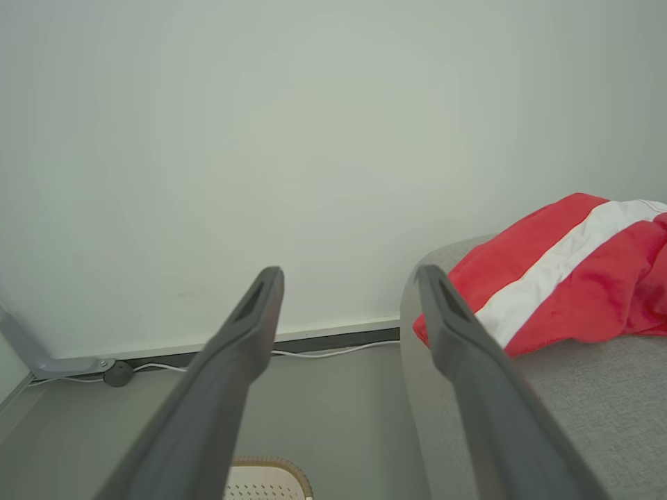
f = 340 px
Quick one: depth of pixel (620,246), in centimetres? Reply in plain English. Close to 25.6 cm.
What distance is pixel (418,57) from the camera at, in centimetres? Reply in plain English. The depth is 50.8 cm.
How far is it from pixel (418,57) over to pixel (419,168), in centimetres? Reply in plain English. They're about 17.0 cm apart.
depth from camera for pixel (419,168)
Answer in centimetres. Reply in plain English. Roughly 58.8 cm from the viewpoint.
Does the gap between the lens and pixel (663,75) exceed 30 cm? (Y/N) Y
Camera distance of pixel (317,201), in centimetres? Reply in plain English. Estimated at 61.5 cm.
